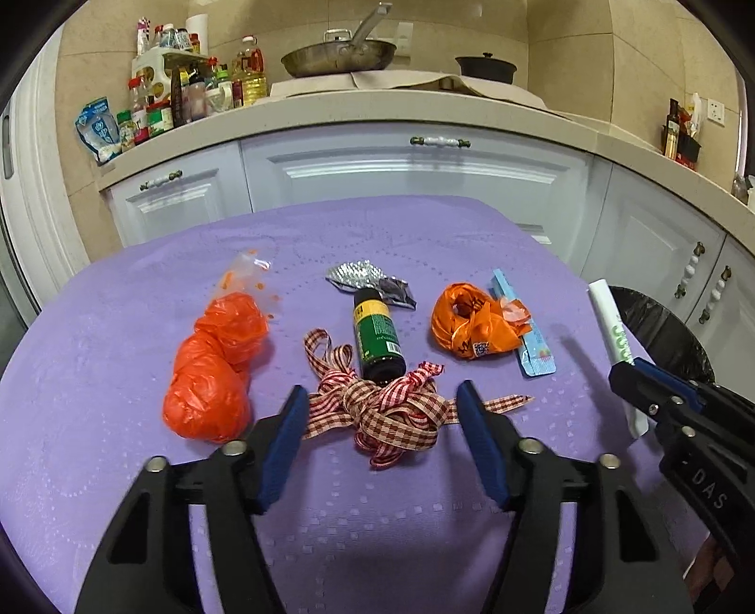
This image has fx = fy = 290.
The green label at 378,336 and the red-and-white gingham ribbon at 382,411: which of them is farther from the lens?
The farther one is the green label.
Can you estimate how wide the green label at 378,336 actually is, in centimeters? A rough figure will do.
It's about 2 cm across.
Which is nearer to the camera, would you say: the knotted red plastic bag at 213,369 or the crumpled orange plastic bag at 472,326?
The knotted red plastic bag is nearer the lens.
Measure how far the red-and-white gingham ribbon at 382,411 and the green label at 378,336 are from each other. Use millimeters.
Approximately 51 mm.
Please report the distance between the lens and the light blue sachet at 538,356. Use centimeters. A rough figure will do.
That's 16 cm.
